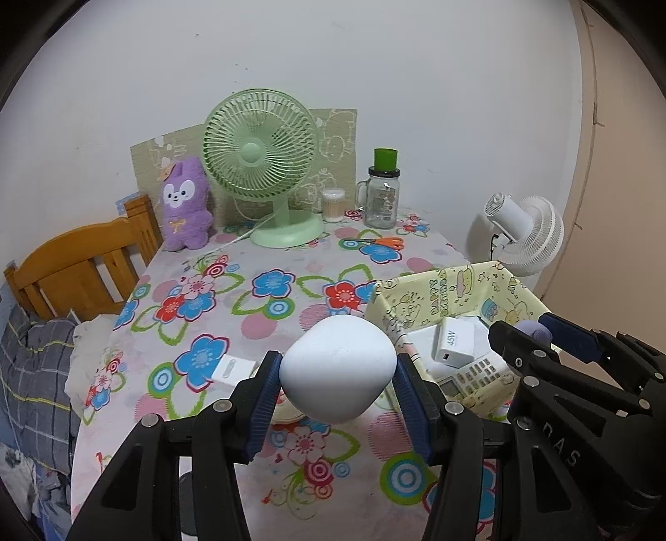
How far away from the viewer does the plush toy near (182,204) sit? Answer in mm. It's about 481 millimetres away.
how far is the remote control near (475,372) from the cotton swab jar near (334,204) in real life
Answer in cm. ~48.6 centimetres
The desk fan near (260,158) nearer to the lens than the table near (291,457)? No
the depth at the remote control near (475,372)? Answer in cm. Estimated at 24.8 centimetres.
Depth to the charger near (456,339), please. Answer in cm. 27.9 centimetres, roughly.
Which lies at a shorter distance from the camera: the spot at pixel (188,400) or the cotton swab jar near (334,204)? The nearer one is the spot at pixel (188,400).
